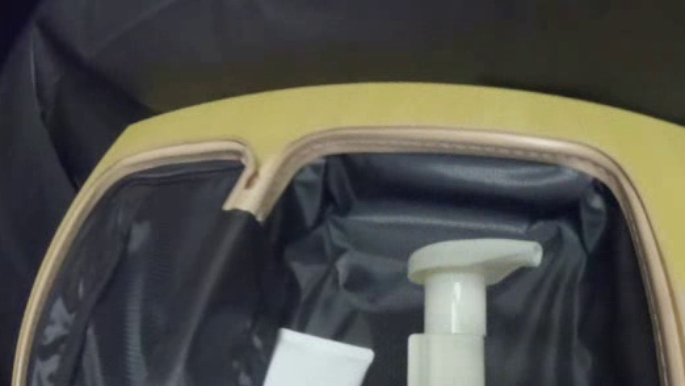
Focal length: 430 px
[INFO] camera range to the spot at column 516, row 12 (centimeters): 46.6
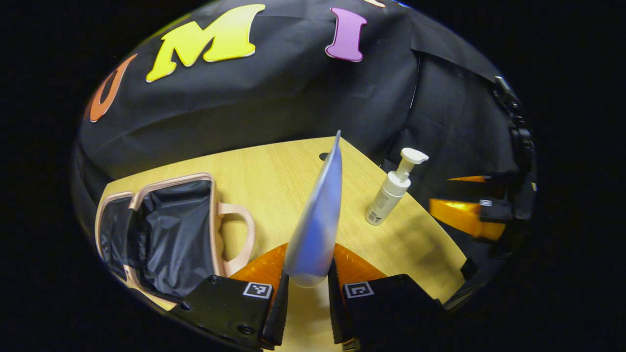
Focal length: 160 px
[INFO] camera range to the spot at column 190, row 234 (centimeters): 20.1
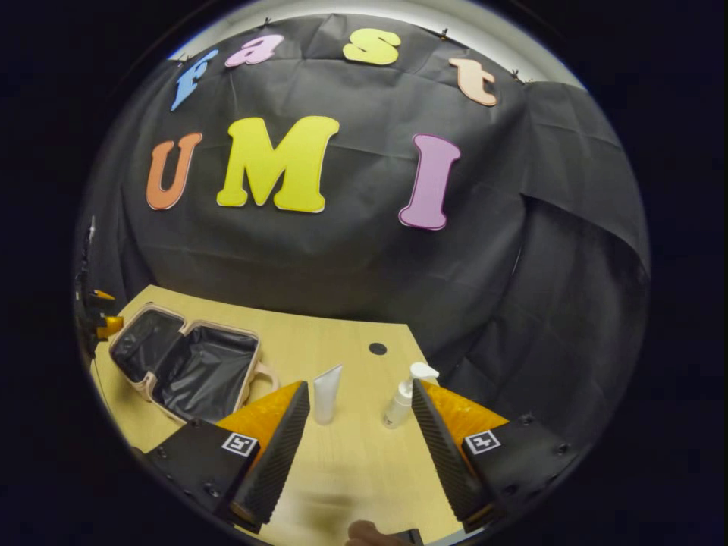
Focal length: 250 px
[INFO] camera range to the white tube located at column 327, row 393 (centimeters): 36.6
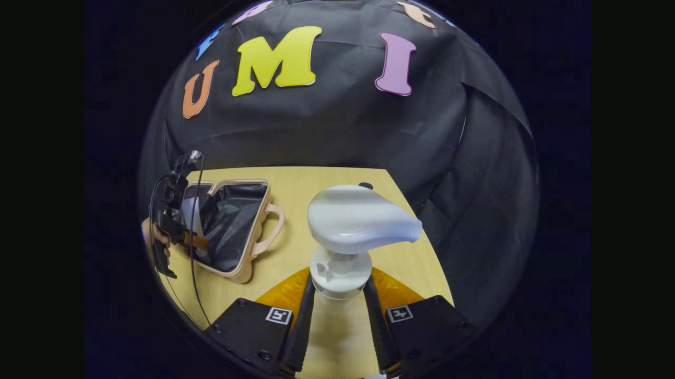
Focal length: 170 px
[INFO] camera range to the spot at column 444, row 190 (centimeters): 84.7
